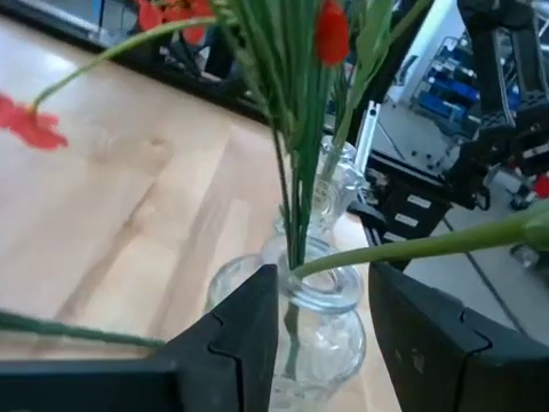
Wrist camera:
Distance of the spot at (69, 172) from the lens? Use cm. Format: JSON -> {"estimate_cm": 31.6}
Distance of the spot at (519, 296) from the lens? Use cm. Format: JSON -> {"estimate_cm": 246.9}
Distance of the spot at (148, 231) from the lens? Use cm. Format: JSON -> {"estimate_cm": 29.1}
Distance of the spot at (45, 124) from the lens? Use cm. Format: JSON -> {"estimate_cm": 36.5}
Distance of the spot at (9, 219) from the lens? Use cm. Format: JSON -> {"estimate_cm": 24.7}
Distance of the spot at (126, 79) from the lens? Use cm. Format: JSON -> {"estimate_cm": 56.2}
